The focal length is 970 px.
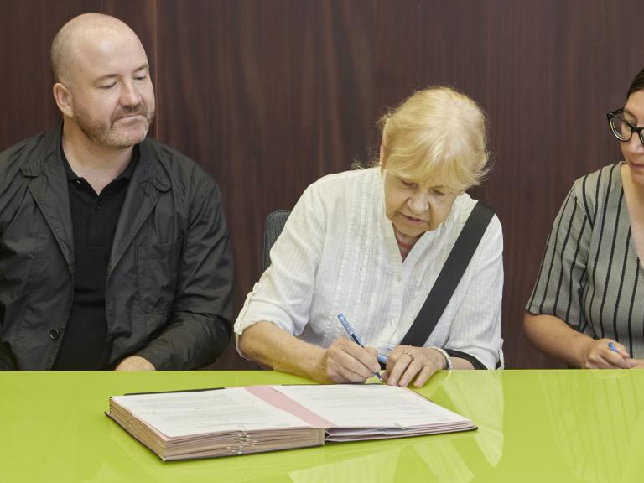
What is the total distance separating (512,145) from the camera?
3.44m

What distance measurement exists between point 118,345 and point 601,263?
1.44m

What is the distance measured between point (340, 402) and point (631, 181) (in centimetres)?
149

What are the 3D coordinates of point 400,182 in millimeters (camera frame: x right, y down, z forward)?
(187, -141, 2301)

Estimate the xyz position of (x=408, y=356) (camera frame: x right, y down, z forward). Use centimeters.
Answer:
(18, 24, 201)

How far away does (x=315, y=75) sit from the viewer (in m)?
3.46

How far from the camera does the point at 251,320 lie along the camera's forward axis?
237 cm

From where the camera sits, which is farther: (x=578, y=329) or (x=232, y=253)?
(x=232, y=253)

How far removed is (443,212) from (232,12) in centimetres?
148

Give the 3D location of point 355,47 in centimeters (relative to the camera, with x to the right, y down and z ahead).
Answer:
(12, -69, 344)

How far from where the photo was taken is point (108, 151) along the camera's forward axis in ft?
9.80

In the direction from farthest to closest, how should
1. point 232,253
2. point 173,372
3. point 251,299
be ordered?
point 232,253
point 251,299
point 173,372

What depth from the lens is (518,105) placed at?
3412 mm

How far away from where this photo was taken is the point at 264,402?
5.59 feet

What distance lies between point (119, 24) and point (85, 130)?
1.13ft

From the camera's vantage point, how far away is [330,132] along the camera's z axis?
3.49m

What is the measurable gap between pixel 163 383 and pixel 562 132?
1986 mm

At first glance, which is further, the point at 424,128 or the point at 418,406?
the point at 424,128

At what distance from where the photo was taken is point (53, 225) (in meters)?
2.89

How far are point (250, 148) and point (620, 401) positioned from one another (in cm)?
198

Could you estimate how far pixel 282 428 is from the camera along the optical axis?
5.03 feet

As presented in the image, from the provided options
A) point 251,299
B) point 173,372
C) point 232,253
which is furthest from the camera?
point 232,253
